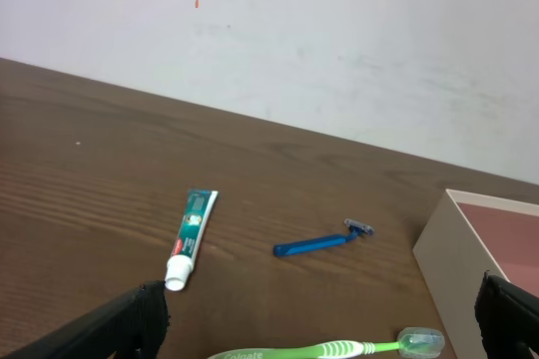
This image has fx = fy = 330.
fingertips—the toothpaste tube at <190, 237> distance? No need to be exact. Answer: 23 centimeters
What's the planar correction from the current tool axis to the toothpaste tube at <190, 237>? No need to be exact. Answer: 11 centimeters left, 10 centimeters down
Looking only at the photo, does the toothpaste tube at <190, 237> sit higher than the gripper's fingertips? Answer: yes
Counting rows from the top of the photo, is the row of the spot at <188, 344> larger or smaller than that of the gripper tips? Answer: larger
